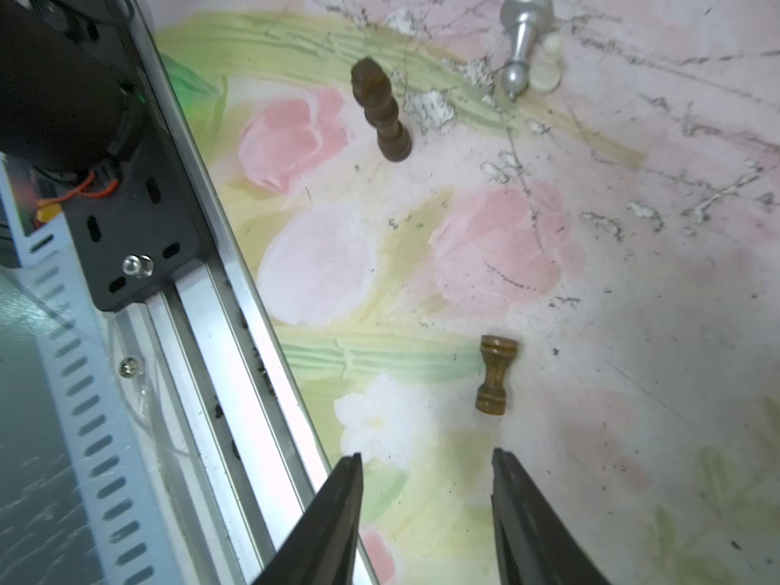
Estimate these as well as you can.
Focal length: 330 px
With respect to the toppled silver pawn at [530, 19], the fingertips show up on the left side of the frame.
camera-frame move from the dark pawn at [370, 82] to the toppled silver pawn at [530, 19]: 7 cm right, 4 cm up and 3 cm forward
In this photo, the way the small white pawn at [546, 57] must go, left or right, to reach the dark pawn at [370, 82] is left.
